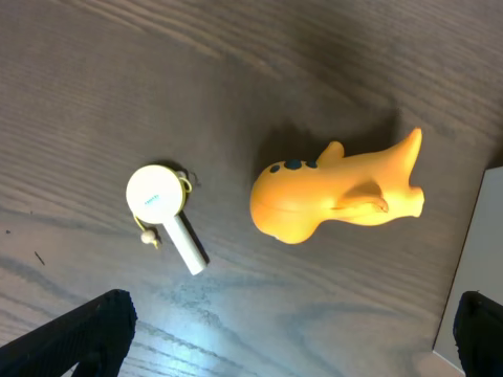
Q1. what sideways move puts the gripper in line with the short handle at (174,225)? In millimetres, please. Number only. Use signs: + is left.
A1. +99

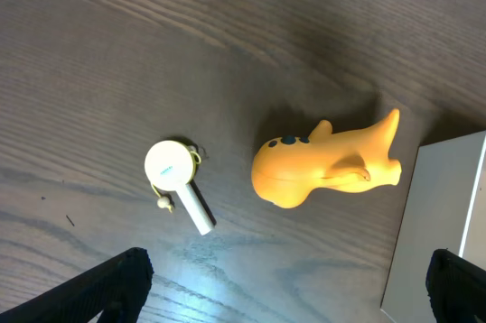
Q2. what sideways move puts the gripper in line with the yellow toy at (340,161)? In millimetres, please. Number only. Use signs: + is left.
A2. -49

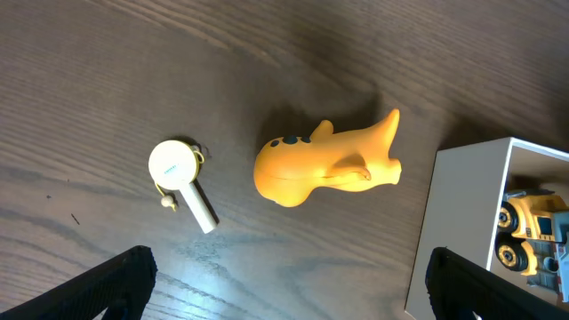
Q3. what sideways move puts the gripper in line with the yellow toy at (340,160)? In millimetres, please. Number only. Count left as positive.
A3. -49

